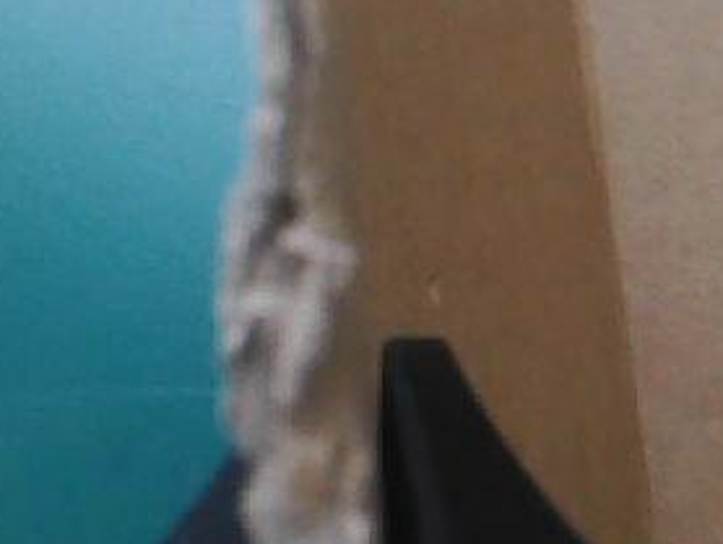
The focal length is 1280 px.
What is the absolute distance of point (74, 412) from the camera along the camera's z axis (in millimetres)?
433

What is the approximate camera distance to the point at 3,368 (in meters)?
0.442

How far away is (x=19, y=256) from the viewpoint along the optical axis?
1.453 ft

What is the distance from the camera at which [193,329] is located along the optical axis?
42.0 centimetres

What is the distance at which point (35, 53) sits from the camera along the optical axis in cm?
44.8

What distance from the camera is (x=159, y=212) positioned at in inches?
16.80

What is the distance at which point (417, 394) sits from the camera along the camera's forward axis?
0.106m
